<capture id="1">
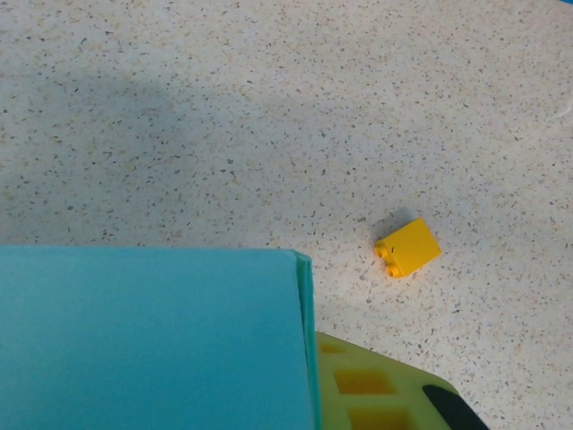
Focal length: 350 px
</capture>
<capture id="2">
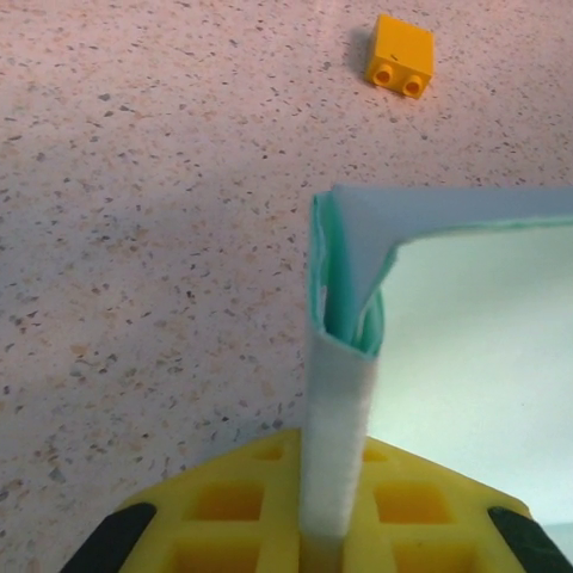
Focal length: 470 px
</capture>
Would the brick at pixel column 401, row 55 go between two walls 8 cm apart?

Yep.

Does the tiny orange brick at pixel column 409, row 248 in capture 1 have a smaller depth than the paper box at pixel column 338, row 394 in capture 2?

Nope.

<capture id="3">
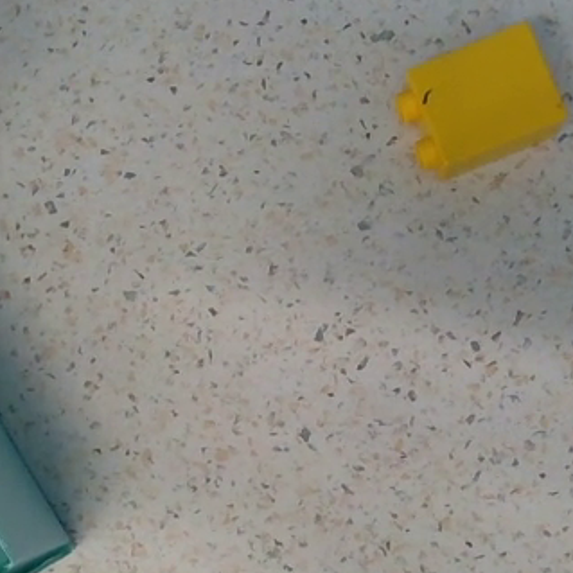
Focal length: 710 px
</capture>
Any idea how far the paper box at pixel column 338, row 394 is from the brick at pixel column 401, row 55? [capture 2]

22.5 cm.

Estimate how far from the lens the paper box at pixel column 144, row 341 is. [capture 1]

5.4 cm.

